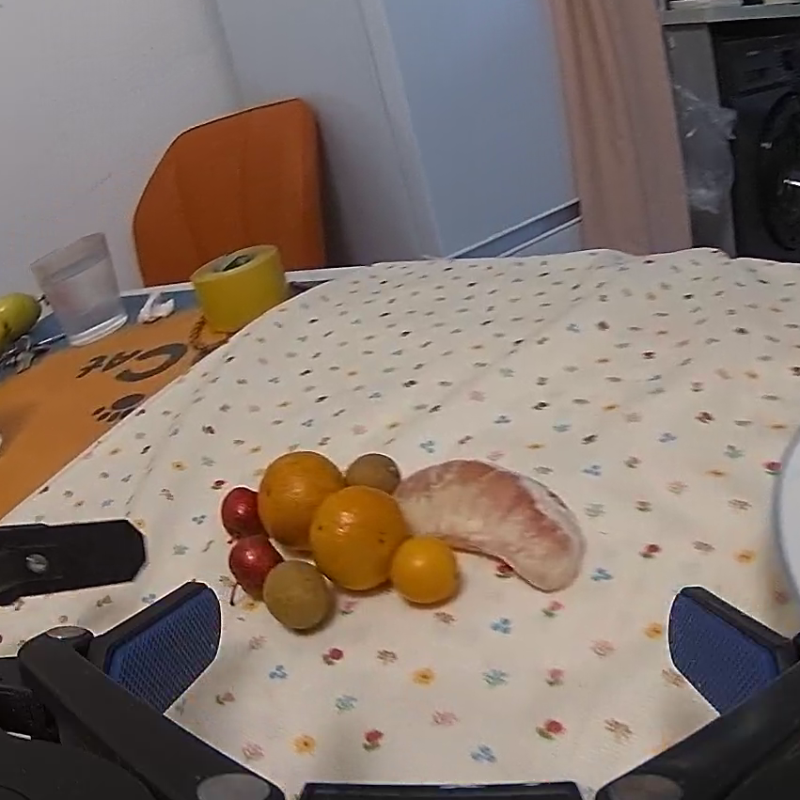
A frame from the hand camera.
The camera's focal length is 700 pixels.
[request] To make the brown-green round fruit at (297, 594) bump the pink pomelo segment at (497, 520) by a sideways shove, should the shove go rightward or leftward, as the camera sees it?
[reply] Rightward
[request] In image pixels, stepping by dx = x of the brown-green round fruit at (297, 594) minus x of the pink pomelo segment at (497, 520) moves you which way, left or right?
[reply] Left
